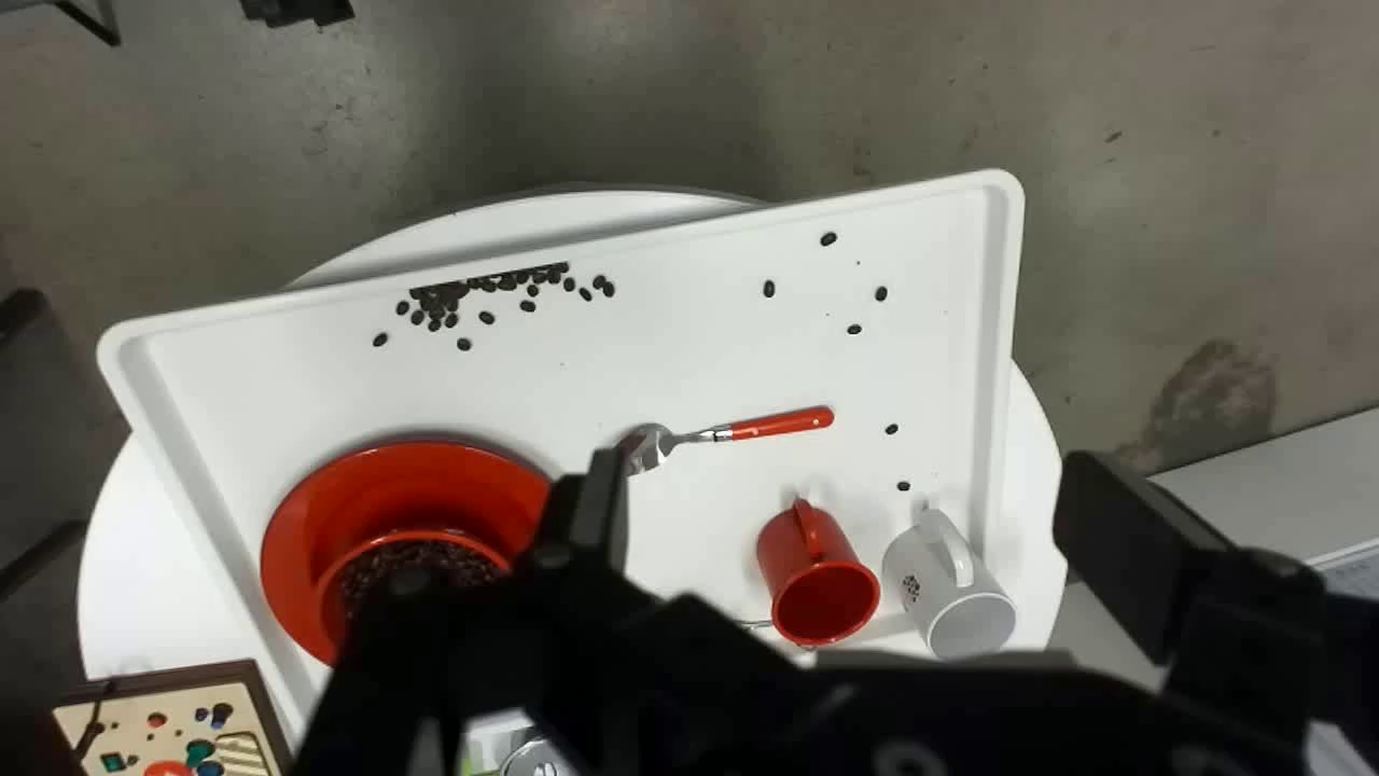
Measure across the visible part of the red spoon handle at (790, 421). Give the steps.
Actual size ≈ 8.5 cm
Edge pixels: (730, 431), (833, 415)
Size in the image = √((833 − 730)² + (431 − 415)²) = 104 px
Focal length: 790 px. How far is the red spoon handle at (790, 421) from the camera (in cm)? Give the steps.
Depth = focal length × actual size / size in the image = 790 × 8.5 / 104 = 64.6 cm
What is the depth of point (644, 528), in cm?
68.1
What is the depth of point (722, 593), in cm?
73.1
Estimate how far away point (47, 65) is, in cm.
116.2
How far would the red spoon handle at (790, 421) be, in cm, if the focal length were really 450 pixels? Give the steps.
Depth = focal length × actual size / size in the image = 450 × 8.5 / 104 = 36.8 cm
